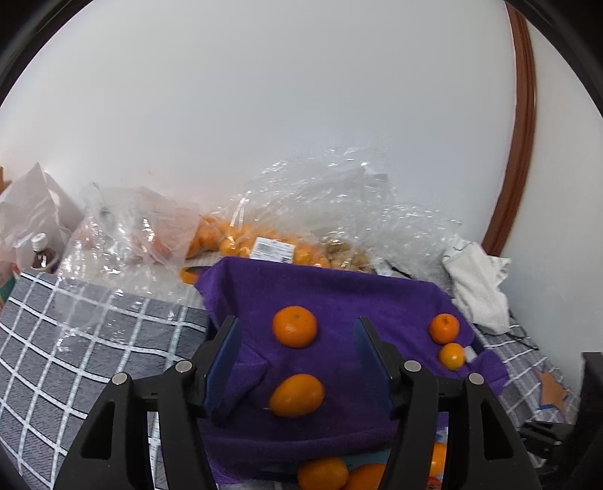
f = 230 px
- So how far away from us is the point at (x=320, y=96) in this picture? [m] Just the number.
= 0.329
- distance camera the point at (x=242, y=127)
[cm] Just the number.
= 33.5
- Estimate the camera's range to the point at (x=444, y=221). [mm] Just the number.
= 369
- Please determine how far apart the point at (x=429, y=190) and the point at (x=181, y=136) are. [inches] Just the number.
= 20.4
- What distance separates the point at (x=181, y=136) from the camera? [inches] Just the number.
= 12.6
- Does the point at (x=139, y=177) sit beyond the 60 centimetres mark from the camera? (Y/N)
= N
